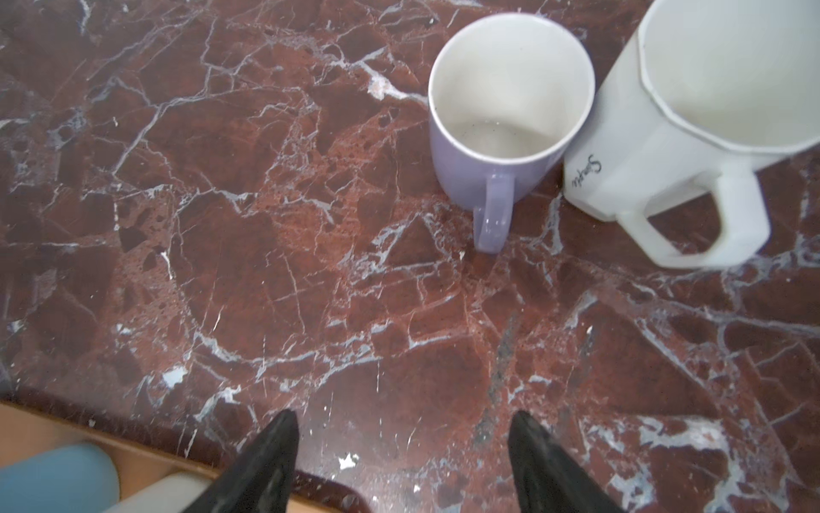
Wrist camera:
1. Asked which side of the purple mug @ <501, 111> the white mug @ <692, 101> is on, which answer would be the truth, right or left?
right
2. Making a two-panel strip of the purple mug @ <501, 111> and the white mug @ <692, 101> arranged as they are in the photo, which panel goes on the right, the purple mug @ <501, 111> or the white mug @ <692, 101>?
the white mug
